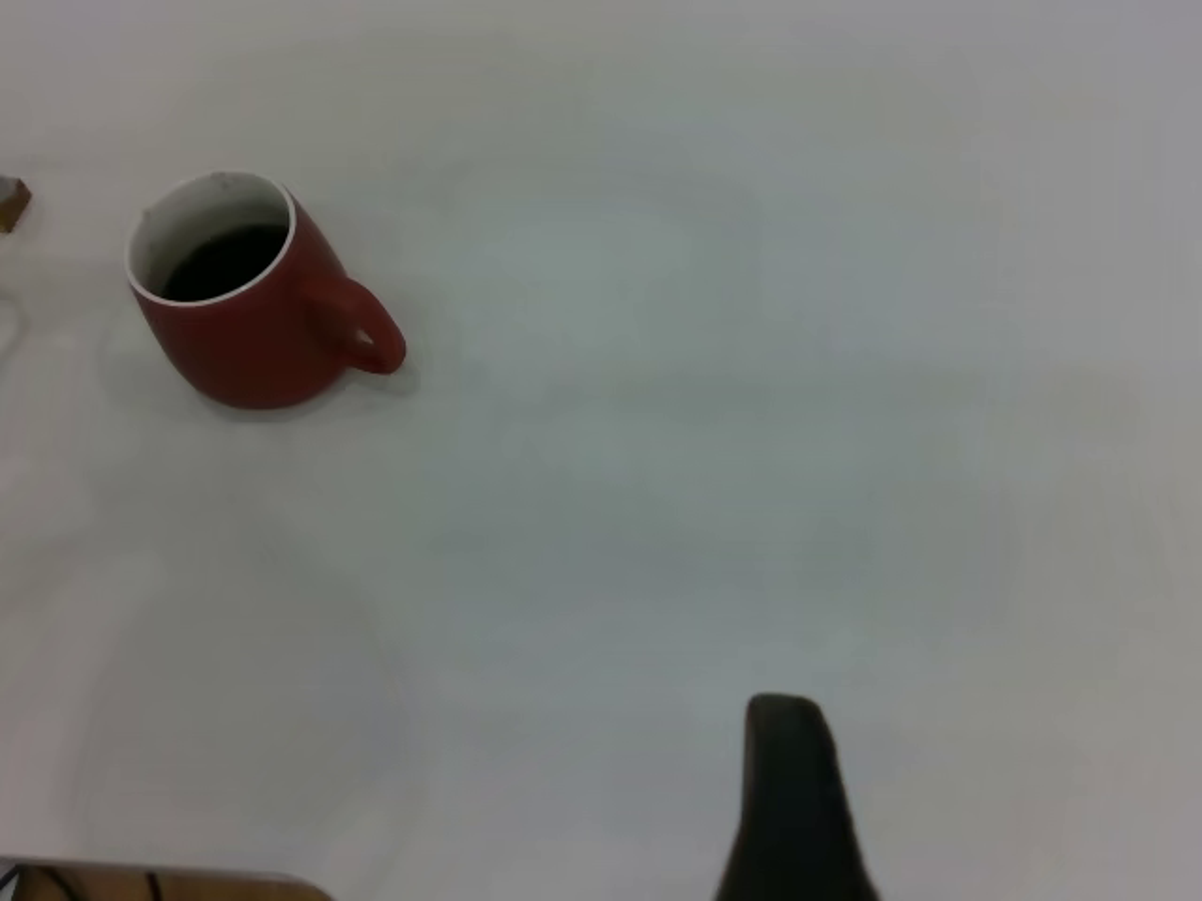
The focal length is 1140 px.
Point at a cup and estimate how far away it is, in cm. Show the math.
Pixel: (235, 338)
Edges: (164, 197), (324, 392)
Apparent size = √((324 − 164)² + (392 − 197)²) = 252 px
True size ≈ 11.4 cm
Distance = focal length × true size / apparent size = 1140 × 11.4 / 252 = 51.6 cm
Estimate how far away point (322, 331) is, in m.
0.535
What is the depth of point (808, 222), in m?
0.594
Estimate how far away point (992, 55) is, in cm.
63.8
